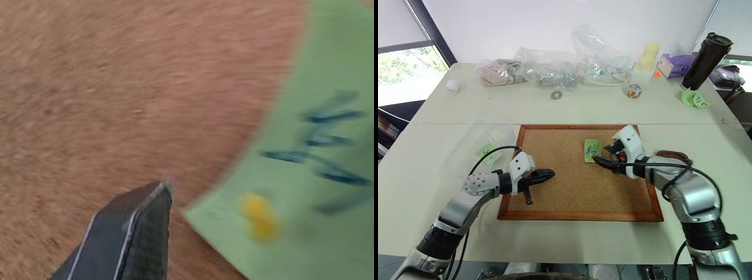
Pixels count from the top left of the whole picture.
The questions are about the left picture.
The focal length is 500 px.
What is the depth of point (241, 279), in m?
0.125
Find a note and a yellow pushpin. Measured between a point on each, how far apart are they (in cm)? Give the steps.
Note: at (371, 198), depth ≈ 12.9 cm
Yellow pushpin: at (257, 217), depth ≈ 13.2 cm
Difference across the image ≈ 3.0 cm
Depth difference = 13.2 - 12.9 = 0.3 cm
Distance = sqrt(difference across the image^2 + depth difference^2) = sqrt(3.0^2 + 0.3^2) = 3.0 cm
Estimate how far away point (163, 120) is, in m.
0.154
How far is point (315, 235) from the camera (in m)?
0.127
